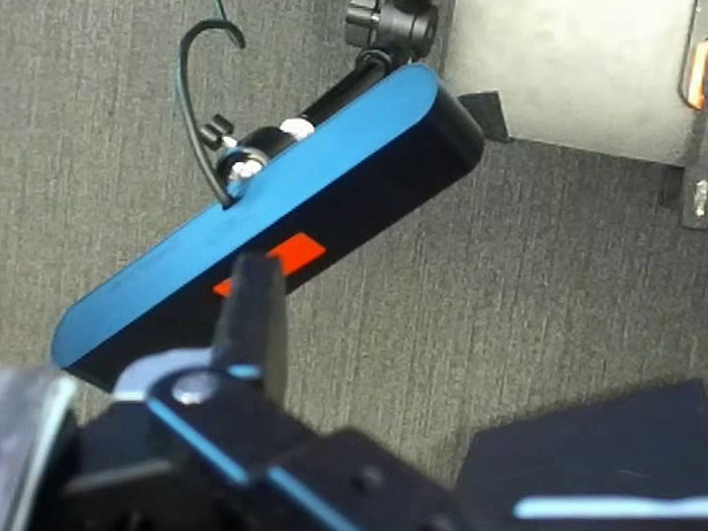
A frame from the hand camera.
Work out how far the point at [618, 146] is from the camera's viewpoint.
2.0 ft
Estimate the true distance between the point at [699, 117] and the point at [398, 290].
3.1 ft
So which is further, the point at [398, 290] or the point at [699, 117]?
the point at [398, 290]
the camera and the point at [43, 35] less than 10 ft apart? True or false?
true
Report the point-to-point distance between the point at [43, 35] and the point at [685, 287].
3.5 ft
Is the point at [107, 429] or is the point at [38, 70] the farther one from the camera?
the point at [38, 70]
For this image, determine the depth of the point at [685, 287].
4.5 ft
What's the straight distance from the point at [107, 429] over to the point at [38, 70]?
5.2 ft
